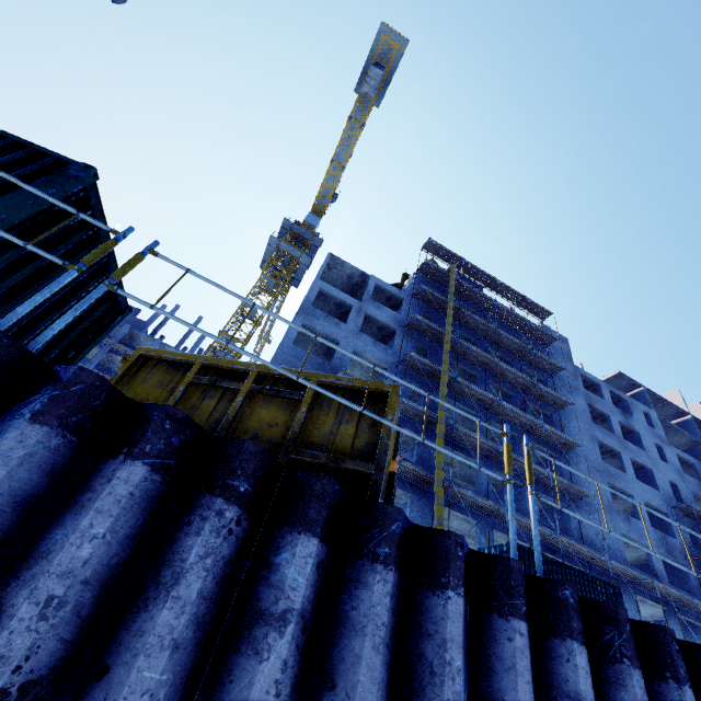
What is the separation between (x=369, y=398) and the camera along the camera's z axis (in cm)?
405

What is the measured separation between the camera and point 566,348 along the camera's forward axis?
38.5 metres

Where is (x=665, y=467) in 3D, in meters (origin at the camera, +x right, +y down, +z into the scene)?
(30.52, 11.31, 33.97)

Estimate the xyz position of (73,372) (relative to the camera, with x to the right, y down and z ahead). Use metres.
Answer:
(-1.51, 0.12, 1.91)

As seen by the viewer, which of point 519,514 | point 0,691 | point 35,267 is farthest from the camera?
point 519,514

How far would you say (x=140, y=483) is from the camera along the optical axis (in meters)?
1.78

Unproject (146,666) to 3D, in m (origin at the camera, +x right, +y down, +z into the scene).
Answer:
(-0.84, 1.30, 1.44)

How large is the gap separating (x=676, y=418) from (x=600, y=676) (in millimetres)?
57978

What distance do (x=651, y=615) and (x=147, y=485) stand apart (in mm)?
40596

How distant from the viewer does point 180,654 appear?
5.02 ft

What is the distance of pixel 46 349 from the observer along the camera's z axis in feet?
14.9

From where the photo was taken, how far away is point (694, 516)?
30.6 meters

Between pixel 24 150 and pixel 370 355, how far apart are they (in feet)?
72.2

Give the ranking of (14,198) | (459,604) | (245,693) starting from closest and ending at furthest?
(245,693) < (459,604) < (14,198)

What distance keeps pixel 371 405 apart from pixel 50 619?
118 inches

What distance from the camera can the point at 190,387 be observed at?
436 centimetres

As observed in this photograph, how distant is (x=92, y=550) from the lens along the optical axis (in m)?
1.56

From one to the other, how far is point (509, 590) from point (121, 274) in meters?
3.59

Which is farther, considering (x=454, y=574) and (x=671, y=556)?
(x=671, y=556)

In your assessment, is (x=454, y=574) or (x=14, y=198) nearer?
(x=454, y=574)

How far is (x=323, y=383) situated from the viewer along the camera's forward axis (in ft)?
13.9

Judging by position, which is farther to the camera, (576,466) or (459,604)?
(576,466)

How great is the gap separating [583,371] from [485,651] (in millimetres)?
42464
